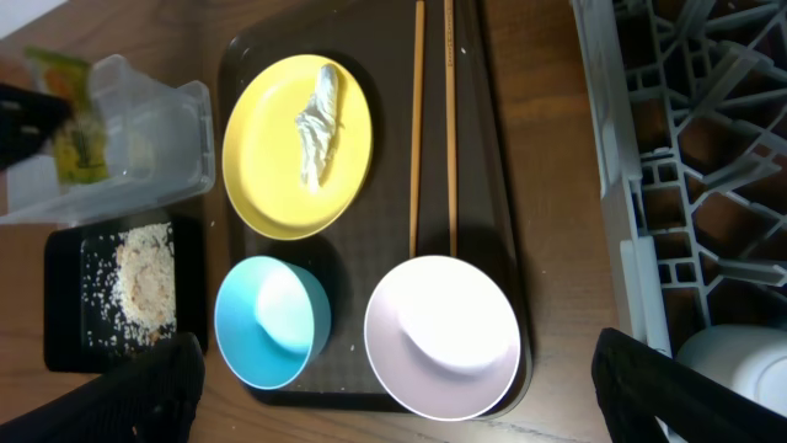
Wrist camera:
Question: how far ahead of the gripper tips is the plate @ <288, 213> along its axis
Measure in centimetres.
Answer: 30.5cm or so.

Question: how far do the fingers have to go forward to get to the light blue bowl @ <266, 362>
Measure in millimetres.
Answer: 226mm from the fingertips.

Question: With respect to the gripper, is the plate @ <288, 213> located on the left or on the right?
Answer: Left!

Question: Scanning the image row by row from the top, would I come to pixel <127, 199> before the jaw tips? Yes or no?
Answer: Yes.

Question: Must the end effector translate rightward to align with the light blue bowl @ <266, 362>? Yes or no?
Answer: no

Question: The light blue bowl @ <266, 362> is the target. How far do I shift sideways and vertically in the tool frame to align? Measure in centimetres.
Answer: It's 12.4cm left and 22.0cm down in the gripper's frame.

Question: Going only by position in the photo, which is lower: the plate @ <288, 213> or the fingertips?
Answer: In the photo, the fingertips appear lower than the plate @ <288, 213>.

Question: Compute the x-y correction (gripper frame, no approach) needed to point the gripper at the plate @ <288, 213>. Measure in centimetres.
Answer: In the gripper's frame, pointing the fingers straight at the plate @ <288, 213> calls for a shift of 10.7cm left and 9.4cm down.

